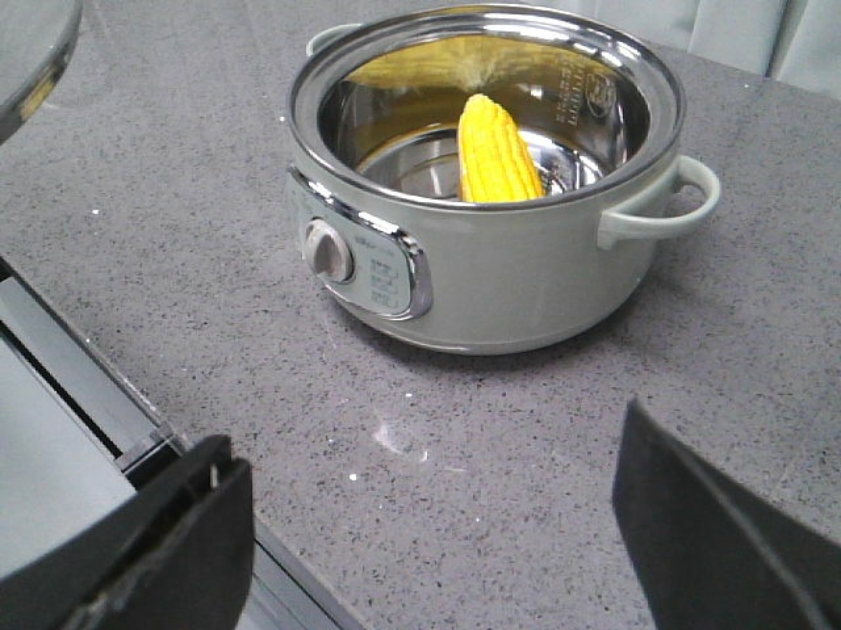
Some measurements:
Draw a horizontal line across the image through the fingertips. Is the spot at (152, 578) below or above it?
below

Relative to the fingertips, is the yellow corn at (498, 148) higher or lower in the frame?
higher

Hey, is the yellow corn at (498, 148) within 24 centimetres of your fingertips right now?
no

